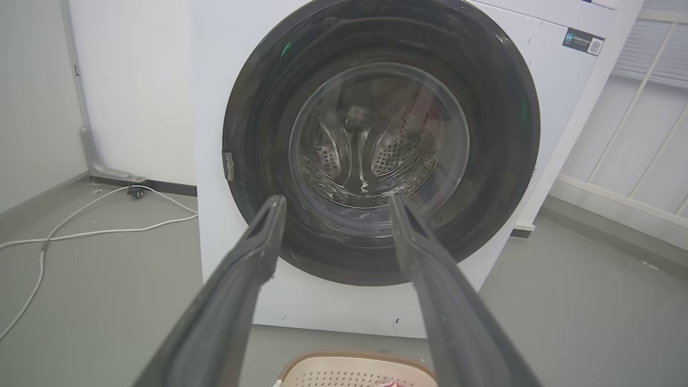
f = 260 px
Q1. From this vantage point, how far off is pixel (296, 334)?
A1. ~66.1 centimeters.

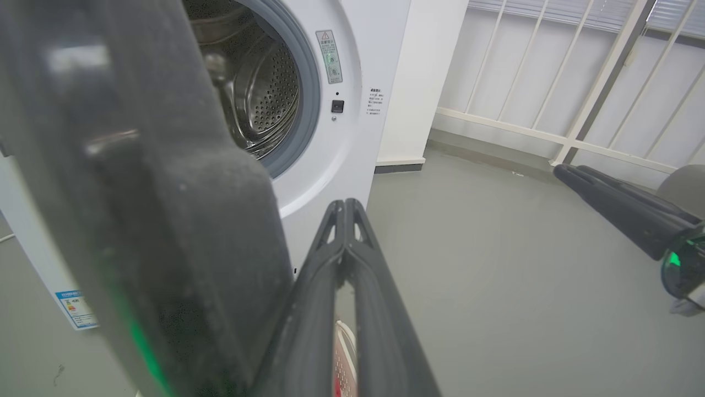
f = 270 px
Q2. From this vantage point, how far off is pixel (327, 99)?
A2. ~47.7 centimeters.

